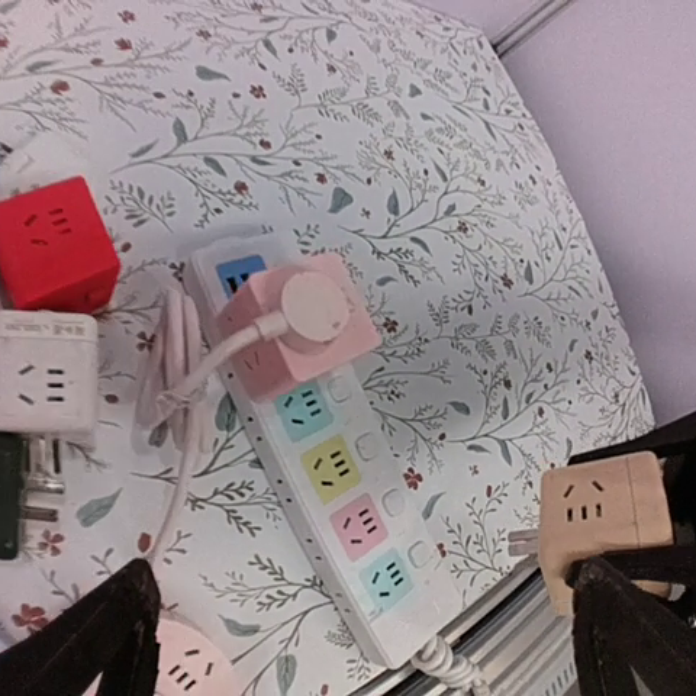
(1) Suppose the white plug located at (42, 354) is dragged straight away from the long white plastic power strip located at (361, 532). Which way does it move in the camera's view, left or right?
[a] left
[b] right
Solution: [a] left
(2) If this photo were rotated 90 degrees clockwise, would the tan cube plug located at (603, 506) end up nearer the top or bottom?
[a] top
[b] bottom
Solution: [b] bottom
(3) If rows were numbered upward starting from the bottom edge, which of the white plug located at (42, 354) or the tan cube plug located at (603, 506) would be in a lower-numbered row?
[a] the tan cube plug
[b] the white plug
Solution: [a] the tan cube plug
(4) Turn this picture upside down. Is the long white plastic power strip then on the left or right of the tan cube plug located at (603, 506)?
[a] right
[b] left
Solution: [a] right
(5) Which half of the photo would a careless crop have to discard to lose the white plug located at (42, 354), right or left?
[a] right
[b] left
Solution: [b] left
